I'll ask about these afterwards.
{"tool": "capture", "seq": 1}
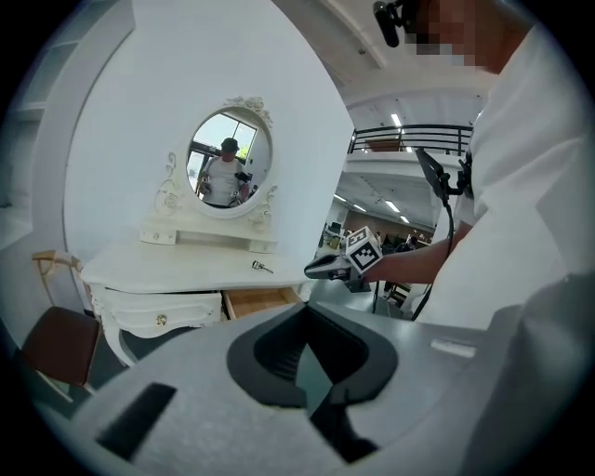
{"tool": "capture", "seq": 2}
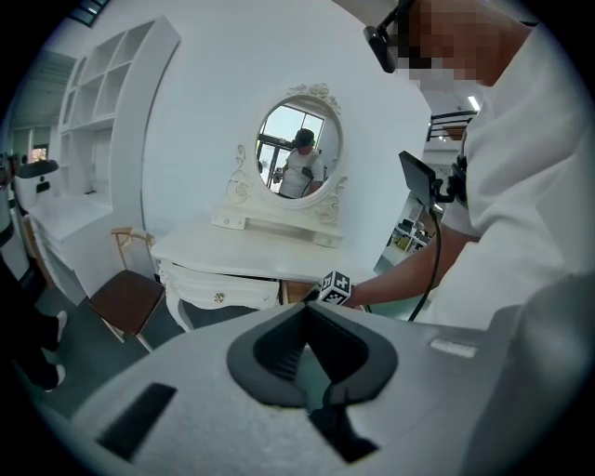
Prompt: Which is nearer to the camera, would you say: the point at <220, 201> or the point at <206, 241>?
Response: point at <206, 241>

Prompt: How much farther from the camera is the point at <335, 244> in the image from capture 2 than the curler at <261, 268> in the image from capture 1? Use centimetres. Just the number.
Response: 14.6

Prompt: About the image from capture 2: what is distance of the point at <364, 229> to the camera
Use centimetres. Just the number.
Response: 101.0

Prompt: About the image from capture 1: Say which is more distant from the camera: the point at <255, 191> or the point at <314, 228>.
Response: point at <314, 228>

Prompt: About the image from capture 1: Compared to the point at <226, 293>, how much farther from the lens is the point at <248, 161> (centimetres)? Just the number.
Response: 28.4

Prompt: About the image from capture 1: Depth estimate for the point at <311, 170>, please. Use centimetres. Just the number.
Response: 107.5

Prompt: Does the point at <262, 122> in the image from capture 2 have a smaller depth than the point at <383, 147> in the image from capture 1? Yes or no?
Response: Yes.

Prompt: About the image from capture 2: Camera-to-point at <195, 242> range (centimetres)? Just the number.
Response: 49.8

